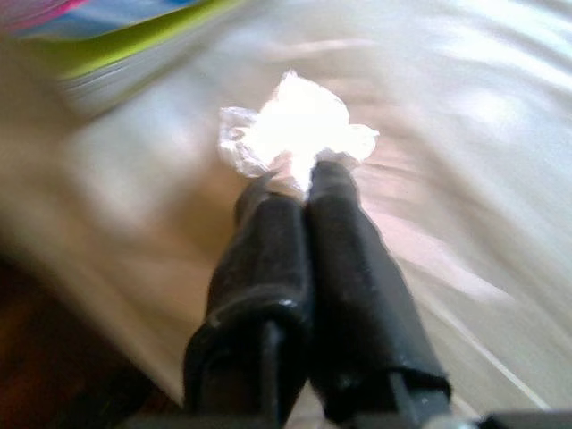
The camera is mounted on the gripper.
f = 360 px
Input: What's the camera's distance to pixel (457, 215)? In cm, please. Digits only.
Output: 11.0
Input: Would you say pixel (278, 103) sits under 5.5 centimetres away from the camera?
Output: No
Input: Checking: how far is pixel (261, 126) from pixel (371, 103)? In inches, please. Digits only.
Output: 1.6
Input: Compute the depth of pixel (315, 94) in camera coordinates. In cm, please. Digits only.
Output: 11.5
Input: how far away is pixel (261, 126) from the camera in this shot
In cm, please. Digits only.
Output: 10.6
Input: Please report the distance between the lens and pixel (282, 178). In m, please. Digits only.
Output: 0.081
